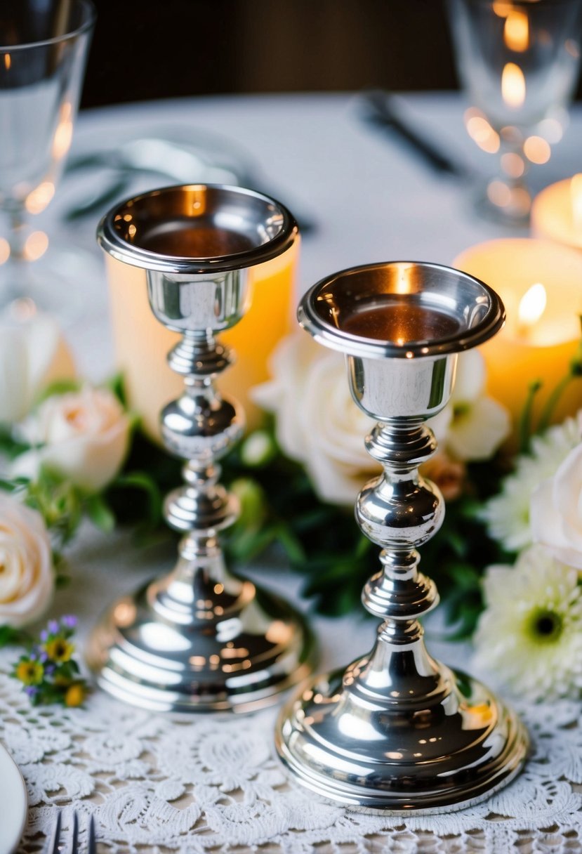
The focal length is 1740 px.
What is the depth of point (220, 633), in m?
0.64
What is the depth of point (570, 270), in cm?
74.9
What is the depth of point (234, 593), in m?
0.65
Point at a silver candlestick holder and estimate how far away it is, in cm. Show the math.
Position in the image: (400, 510)
Endpoints: (400, 262), (400, 813)
Apparent size = 813 − 262 = 551 px
Actual size ≈ 18.0 cm
Distance = focal length × actual size / apparent size = 1740 × 18.0 / 551 = 56.8 cm
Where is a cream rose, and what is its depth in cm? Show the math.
Position in the image: (347, 427)
Endpoints: (254, 399), (505, 435)
Apparent size = √((505 − 254)² + (435 − 399)²) = 254 px
Actual size ≈ 9.6 cm
Distance = focal length × actual size / apparent size = 1740 × 9.6 / 254 = 65.8 cm
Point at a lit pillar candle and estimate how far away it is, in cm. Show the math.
Position in the image: (159, 340)
Endpoints: (116, 358), (292, 313)
Apparent size = √((292 − 116)² + (358 − 313)²) = 182 px
Actual size ≈ 7.3 cm
Distance = focal length × actual size / apparent size = 1740 × 7.3 / 182 = 69.8 cm
